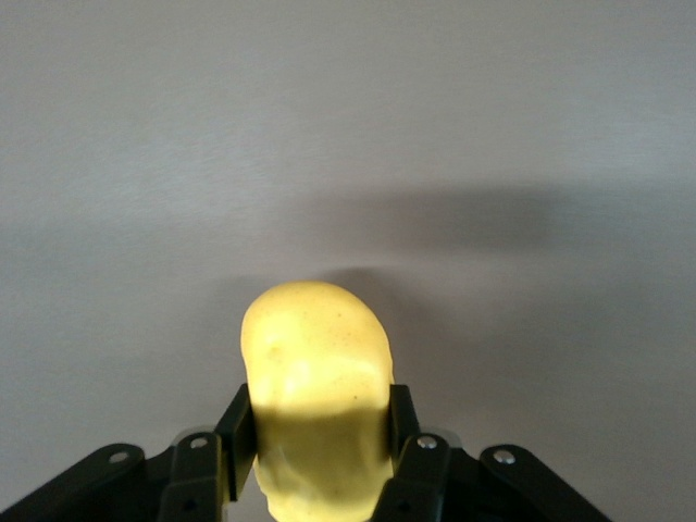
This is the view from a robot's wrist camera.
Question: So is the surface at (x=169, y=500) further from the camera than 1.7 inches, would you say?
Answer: Yes

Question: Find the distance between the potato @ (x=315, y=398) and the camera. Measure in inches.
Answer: Around 5.3 inches

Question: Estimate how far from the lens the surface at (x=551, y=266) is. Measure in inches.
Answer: Around 7.5 inches

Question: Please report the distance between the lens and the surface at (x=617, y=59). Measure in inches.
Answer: Around 7.0 inches

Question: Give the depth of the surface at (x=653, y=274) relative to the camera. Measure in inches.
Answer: Around 7.4 inches

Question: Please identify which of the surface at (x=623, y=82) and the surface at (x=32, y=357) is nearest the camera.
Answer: The surface at (x=623, y=82)

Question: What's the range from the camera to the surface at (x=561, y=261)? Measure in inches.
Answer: Around 7.5 inches

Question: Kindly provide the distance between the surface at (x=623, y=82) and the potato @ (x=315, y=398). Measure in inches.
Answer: Around 7.1 inches

